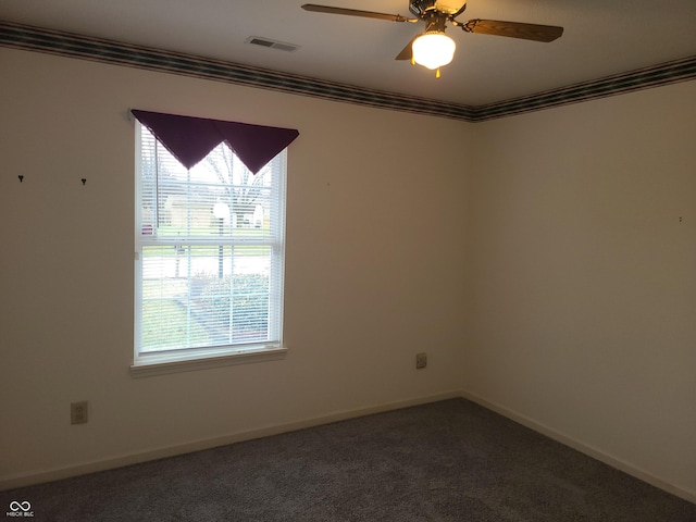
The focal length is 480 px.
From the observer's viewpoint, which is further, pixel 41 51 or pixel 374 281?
pixel 374 281

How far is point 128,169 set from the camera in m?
2.70

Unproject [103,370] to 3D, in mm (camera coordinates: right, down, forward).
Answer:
(-1370, 613, 2721)

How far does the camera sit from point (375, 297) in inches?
141

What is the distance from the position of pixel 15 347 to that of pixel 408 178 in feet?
8.76

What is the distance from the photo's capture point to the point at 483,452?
3.09 metres

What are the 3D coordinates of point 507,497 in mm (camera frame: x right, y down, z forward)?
(855, 1270, 2604)

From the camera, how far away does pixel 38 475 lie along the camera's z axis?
101 inches

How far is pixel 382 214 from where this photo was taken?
3.55 metres

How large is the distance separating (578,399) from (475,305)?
1.05 metres

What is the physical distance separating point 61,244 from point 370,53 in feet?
6.38

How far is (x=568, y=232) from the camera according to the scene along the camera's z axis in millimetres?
3209

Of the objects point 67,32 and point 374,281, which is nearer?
point 67,32

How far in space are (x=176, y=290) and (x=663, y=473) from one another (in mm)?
2992

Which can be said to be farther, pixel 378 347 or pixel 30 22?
pixel 378 347

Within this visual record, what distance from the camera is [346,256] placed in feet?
11.2

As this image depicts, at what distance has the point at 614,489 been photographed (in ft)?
8.86

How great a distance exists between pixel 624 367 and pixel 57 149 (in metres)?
3.42

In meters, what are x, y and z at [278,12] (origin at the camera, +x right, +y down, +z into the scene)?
(-0.30, -1.09, 2.13)

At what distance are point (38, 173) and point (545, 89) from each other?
3094 millimetres

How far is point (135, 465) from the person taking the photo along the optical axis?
279 centimetres

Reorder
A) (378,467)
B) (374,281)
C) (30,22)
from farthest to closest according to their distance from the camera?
(374,281) → (378,467) → (30,22)

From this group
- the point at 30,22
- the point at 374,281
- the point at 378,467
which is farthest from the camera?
the point at 374,281
